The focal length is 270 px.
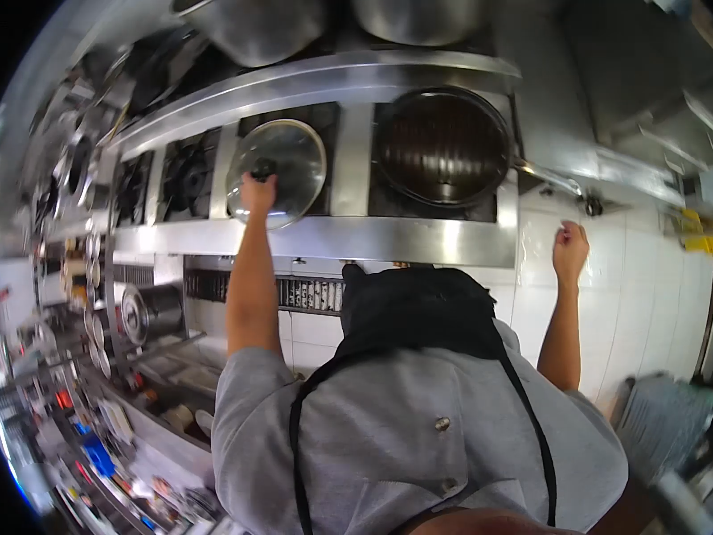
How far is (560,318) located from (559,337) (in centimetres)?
3.6

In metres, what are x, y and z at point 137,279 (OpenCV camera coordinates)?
(-1.972, 0.092, 1.860)

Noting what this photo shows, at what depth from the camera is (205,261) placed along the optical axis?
1.511m

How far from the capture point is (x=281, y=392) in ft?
0.841

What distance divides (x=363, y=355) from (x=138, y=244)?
2.318m

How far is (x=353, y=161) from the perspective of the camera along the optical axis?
63.5cm

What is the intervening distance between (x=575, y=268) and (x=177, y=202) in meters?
1.087

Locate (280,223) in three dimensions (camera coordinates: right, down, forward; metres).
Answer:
(-0.194, -0.110, 0.669)

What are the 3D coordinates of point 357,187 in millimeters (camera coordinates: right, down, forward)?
(0, -190, 635)

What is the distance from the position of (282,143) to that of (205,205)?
0.298 metres

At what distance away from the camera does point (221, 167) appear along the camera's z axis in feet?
2.269

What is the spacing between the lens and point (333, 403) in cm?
22.5

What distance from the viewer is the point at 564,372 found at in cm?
33.8

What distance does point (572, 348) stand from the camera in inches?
13.95

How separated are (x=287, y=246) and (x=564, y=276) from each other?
801mm

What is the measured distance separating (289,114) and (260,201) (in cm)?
30.7

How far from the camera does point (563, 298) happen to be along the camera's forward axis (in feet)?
1.299

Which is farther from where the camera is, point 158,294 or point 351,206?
point 158,294

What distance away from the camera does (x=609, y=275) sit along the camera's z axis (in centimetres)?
112.1
